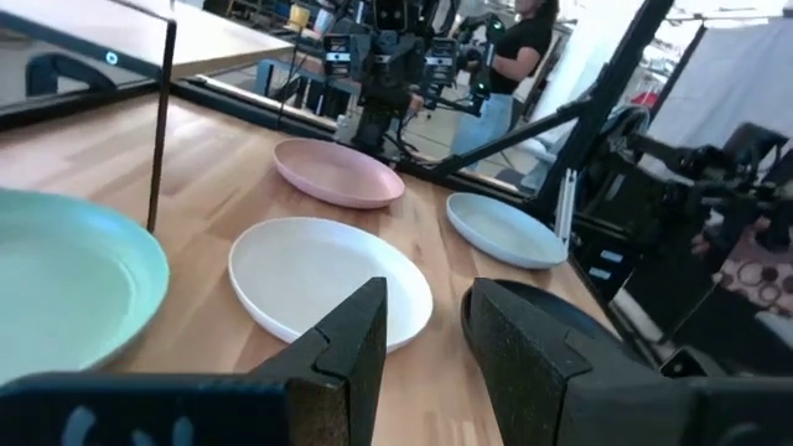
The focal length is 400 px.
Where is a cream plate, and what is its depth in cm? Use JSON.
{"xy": [328, 279], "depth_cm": 38.9}
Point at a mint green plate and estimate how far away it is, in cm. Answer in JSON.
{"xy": [62, 279], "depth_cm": 28.2}
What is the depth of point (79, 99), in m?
0.51
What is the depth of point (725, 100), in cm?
199.3
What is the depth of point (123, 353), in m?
0.25
